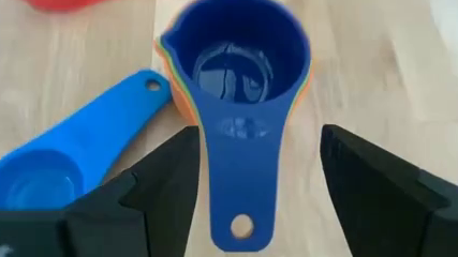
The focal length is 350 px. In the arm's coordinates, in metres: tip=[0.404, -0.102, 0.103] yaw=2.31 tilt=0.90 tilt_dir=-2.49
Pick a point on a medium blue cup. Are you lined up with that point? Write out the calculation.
Medium blue cup: pixel (57, 165)
Going straight down, the gripper lands at: (235, 186)
Gap right in the image ≈ -0.094 m
Gap up in the image ≈ 0.018 m
Image right, in the arm's axes = (cos(yaw), sin(yaw)) = (cos(2.31), sin(2.31)) = (-0.674, 0.739)
Image up, in the arm's axes = (-sin(yaw), cos(yaw)) = (-0.739, -0.674)
Move = gap right · image right + gap up · image up = -0.094 · (-0.674, 0.739) + 0.018 · (-0.739, -0.674) = (0.050, -0.082) m
New position = tip + move = (0.404, -0.102) + (0.050, -0.082) = (0.454, -0.184) m
Distance to move = √(0.050² + (-0.082)²) = 0.096 m
Lined up (within 0.02 m)? 0.096 ≥ 0.02, so no
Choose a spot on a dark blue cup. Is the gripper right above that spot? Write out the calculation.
Dark blue cup: pixel (238, 69)
Going straight down, the gripper lands at: (235, 186)
Gap right in the image ≈ 0.007 m
Gap up in the image ≈ 0.085 m
Image right, in the arm's axes = (cos(yaw), sin(yaw)) = (cos(2.31), sin(2.31)) = (-0.674, 0.739)
Image up, in the arm's axes = (-sin(yaw), cos(yaw)) = (-0.739, -0.674)
Move = gap right · image right + gap up · image up = 0.007 · (-0.674, 0.739) + 0.085 · (-0.739, -0.674) = (-0.068, -0.052) m
New position = tip + move = (0.404, -0.102) + (-0.068, -0.052) = (0.336, -0.154) m
Distance to move = √((-0.068)² + (-0.052)²) = 0.086 m
Lined up (within 0.02 m)? 0.086 ≥ 0.02, so no
